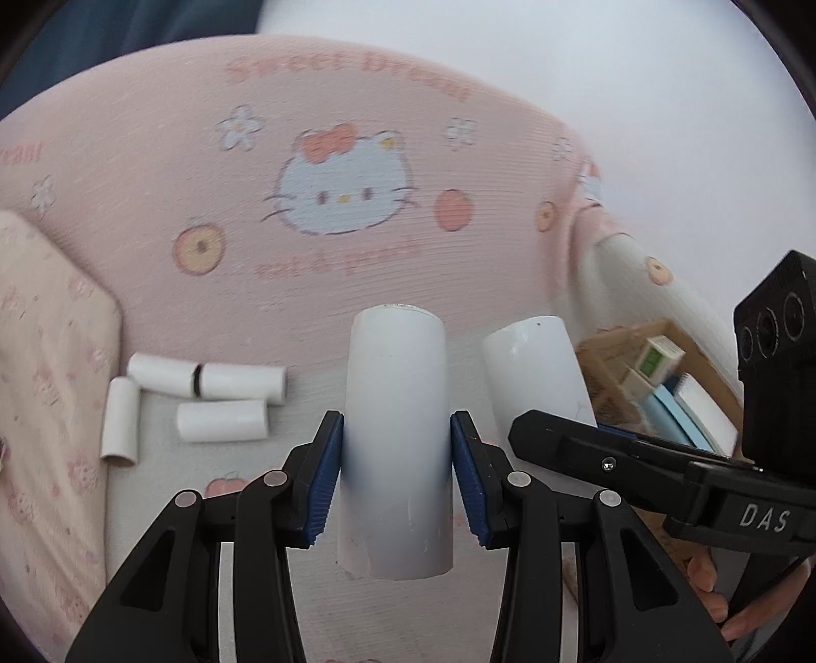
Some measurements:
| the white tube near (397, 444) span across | 1.5 in. |
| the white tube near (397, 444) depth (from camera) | 4.1 in. |
